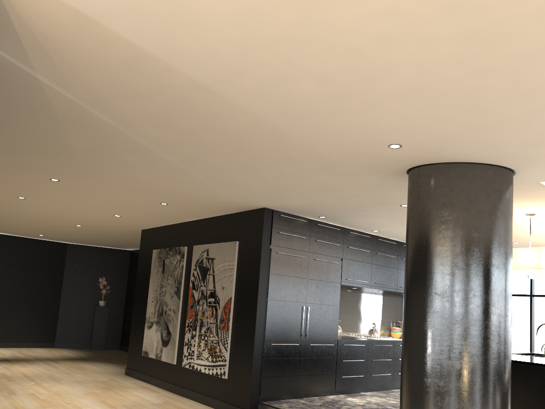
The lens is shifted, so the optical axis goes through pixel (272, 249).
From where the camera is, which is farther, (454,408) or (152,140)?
(152,140)

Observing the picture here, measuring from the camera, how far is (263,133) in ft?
11.8

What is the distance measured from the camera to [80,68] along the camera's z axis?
9.12 feet

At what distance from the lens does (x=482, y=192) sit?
12.7 feet

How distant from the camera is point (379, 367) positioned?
25.0 feet

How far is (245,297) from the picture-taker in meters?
6.27

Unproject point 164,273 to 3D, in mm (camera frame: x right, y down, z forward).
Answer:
(-1853, 409, 8037)

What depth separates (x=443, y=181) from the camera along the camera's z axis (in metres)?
3.94

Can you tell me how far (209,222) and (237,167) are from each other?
2775 mm

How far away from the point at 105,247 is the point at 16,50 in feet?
35.2

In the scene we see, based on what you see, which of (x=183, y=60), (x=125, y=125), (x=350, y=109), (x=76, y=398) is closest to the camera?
(x=183, y=60)

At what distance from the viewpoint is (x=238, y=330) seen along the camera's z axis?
629cm

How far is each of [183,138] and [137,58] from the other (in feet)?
4.06

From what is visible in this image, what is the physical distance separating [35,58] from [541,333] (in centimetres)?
937

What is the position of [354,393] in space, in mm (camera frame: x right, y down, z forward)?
(1245, 2197, 7158)

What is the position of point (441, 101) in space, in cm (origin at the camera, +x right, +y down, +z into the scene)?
(103, -90, 285)

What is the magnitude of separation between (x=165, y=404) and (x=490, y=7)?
5995 mm

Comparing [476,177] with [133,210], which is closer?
[476,177]

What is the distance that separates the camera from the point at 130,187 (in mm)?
5656

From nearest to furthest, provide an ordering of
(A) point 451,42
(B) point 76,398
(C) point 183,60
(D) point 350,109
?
(A) point 451,42, (C) point 183,60, (D) point 350,109, (B) point 76,398

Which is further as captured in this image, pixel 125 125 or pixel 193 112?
pixel 125 125

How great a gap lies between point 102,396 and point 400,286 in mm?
5034

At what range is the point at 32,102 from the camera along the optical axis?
3329mm
